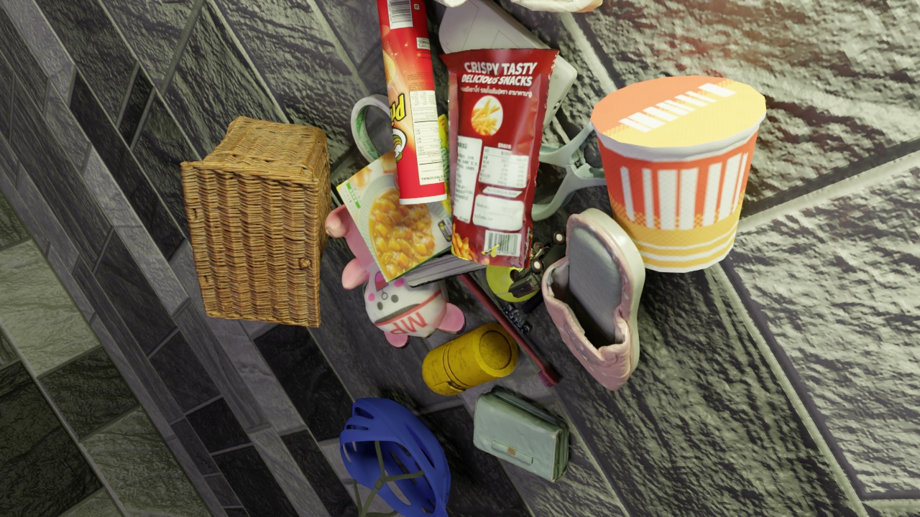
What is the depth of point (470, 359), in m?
0.845
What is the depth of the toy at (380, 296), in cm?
86.0
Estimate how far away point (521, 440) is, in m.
0.856
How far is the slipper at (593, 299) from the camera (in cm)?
63.6
